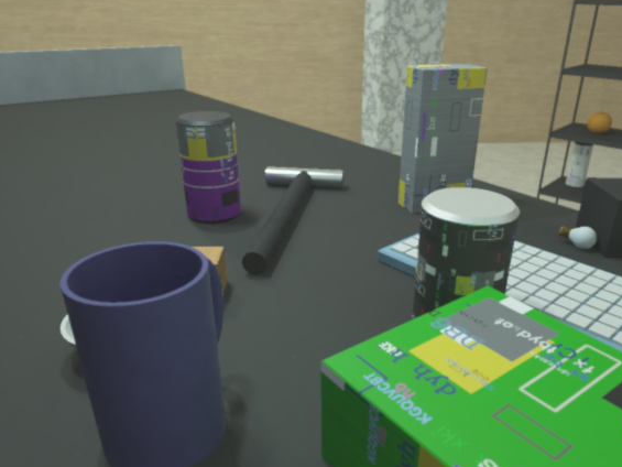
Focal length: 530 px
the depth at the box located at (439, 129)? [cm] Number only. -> 64.6
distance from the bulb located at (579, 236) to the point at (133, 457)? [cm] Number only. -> 49.4
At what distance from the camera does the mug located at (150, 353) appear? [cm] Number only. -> 27.3
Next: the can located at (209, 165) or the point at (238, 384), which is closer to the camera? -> point at (238, 384)
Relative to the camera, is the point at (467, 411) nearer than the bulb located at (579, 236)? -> Yep.
